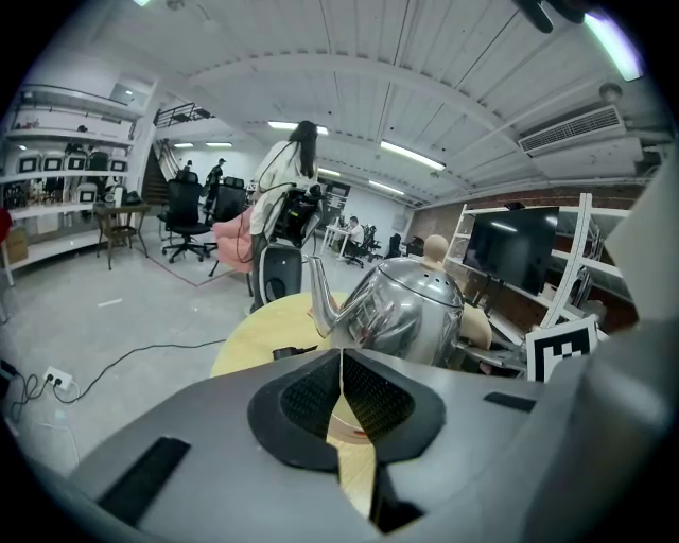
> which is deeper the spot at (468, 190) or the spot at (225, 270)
The spot at (468, 190)
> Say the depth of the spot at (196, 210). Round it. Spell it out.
One hundred seventy-four centimetres
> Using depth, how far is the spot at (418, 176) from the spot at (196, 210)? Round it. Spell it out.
Five hundred five centimetres
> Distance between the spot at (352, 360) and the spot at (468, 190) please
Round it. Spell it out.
Four hundred sixty-four centimetres
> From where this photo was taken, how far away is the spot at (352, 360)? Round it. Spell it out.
Nine centimetres
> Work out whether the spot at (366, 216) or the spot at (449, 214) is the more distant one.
The spot at (366, 216)
